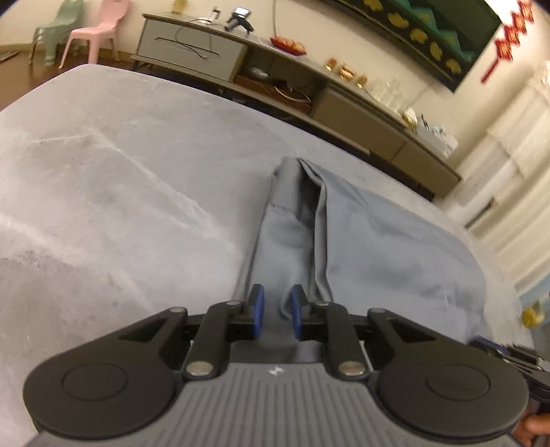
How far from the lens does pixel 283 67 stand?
1350mm

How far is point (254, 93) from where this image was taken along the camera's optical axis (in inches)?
49.60

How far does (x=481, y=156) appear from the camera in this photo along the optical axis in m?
1.386

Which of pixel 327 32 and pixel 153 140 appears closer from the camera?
pixel 153 140

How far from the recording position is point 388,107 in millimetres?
1403

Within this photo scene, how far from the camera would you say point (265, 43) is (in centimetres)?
112.3

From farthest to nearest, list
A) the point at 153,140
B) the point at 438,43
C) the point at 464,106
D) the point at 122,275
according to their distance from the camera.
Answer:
the point at 464,106, the point at 438,43, the point at 153,140, the point at 122,275

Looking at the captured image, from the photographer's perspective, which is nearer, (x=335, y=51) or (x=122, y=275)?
(x=122, y=275)

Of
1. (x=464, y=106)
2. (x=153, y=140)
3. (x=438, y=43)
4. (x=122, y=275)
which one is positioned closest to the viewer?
(x=122, y=275)

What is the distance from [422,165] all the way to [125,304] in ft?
5.810

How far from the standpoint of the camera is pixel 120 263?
0.439ft

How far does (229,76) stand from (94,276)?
4.588 feet

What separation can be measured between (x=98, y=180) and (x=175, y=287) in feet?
0.352

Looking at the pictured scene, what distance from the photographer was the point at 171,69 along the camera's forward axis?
1.155 meters

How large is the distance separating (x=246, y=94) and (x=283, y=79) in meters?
0.314

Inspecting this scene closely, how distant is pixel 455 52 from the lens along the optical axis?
41.38 inches

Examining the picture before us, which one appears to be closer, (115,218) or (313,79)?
(115,218)

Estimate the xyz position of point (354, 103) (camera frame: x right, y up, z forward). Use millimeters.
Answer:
(428, 716, 1253)

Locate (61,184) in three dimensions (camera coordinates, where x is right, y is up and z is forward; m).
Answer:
(-0.164, 0.036, 0.138)

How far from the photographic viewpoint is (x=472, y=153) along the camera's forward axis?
4.817ft

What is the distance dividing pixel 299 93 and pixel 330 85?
9.91 inches

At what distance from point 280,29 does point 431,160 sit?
4.265ft

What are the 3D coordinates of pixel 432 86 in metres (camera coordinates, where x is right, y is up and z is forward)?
(1.109, 1.045, 1.357)
